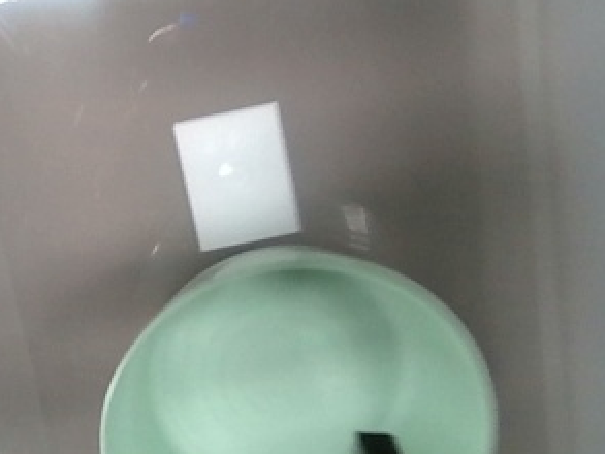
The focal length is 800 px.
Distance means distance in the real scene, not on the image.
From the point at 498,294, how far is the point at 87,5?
177mm

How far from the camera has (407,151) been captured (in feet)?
0.920

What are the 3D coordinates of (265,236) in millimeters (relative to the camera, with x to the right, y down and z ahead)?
(-14, 3, 283)

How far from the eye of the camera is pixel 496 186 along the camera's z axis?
0.288 meters

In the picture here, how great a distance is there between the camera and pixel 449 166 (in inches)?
11.17

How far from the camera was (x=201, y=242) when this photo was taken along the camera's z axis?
0.919 feet

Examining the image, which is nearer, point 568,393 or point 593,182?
point 593,182

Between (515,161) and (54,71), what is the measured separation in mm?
161

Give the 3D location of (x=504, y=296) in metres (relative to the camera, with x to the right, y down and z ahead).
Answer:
(0.072, 0.025, 0.300)

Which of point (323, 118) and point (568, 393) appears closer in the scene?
point (323, 118)

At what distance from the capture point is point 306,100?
0.889 ft

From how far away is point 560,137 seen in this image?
0.285 m

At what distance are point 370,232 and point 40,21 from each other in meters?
0.134

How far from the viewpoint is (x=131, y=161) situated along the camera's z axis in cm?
26.9

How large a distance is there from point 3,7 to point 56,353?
123 millimetres

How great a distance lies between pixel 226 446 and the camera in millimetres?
300

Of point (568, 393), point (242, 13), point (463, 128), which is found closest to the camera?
point (242, 13)

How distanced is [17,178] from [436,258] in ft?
0.492

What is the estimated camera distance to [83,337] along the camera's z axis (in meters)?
0.285

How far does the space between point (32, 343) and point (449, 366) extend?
0.146 metres

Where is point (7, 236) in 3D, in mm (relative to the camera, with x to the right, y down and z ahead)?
(-103, 3, 271)

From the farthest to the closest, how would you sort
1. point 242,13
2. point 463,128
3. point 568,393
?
point 568,393 → point 463,128 → point 242,13

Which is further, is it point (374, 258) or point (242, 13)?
point (374, 258)
